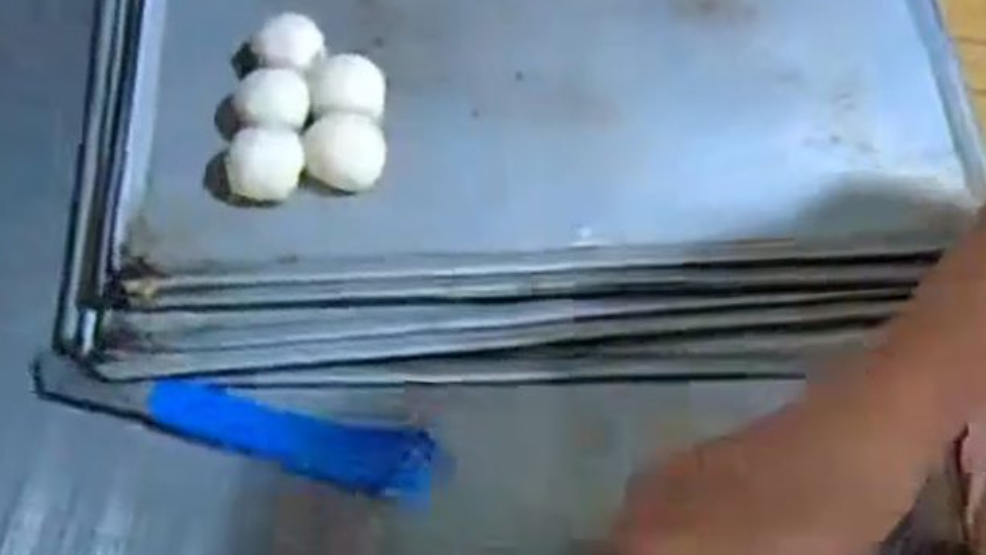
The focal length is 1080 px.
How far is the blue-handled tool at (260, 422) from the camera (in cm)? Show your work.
Edge pixels: (36, 387), (431, 469)
Real size across the view ~ 19.0 cm
Size in pixels = sqrt((431 - 36)**2 + (469 - 387)**2) = 403 px
Distance = focal length * real size / size in pixels = 1080 * 19.0 / 403 = 50.9 cm
